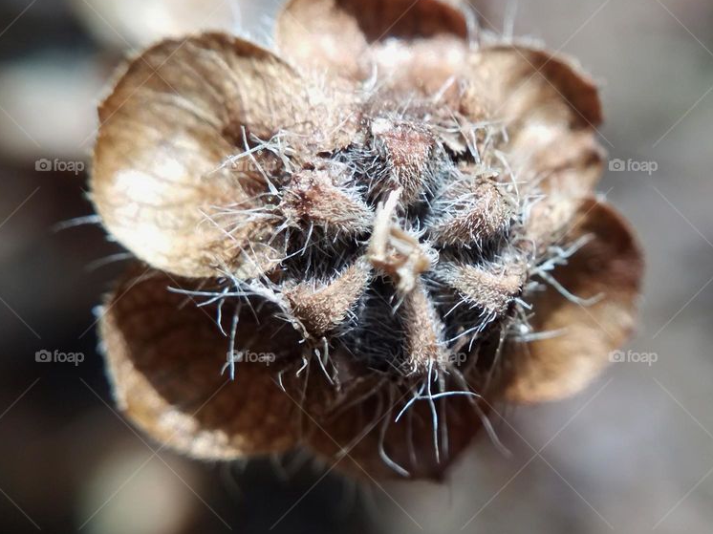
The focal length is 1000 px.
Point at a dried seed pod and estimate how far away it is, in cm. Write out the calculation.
Position in the image: (356, 230)
Edges: (100, 211), (636, 249)
Apparent size = √((636 - 100)² + (249 - 211)²) = 537 px
True size ≈ 1.5 cm
Depth = focal length · true size / apparent size = 1000 · 1.5 / 537 = 2.8 cm
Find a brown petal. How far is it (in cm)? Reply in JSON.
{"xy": [189, 150], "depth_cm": 2.8}
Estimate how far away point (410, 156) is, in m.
0.027
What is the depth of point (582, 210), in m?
0.030
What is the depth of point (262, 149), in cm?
2.8
